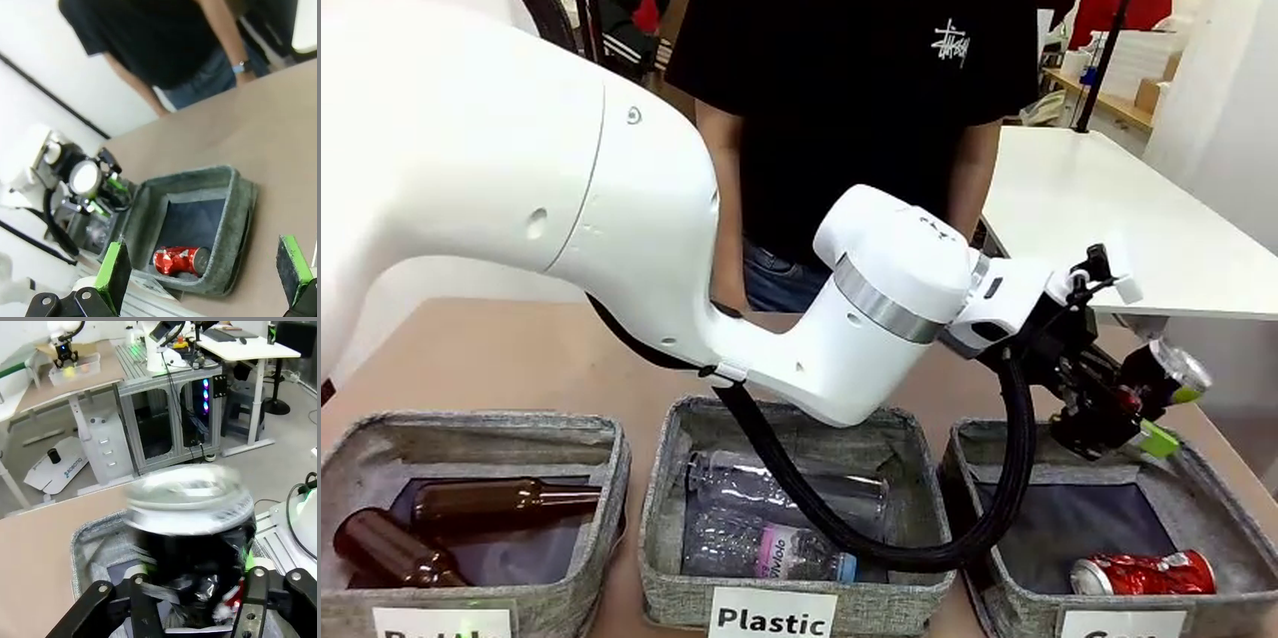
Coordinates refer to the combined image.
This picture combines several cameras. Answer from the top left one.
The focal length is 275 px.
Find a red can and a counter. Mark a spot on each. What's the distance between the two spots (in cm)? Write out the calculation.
Red can: at (180, 259), depth ≈ 47.6 cm
Counter: at (270, 131), depth ≈ 58.0 cm
Difference in the image plane ≈ 31.0 cm
Depth difference = 58.0 - 47.6 = 10.4 cm
Total distance = √(difference in the image plane² + depth difference²) = √(31.0² + 10.4²) = 32.7 cm
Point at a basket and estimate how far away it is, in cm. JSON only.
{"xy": [236, 207], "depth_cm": 45.2}
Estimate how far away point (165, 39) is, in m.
0.83
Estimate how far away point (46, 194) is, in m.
0.50
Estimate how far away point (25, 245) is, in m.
1.36
